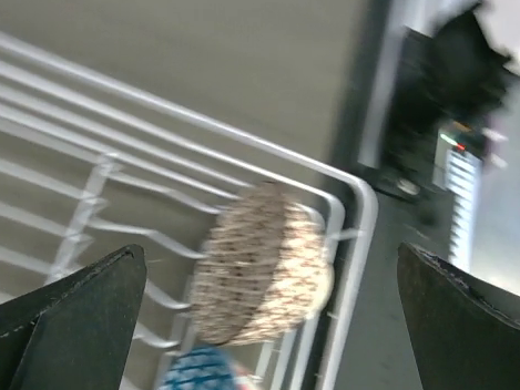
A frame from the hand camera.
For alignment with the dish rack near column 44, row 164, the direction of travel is left.
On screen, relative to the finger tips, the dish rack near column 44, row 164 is higher.
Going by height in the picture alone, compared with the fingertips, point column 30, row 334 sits lower.
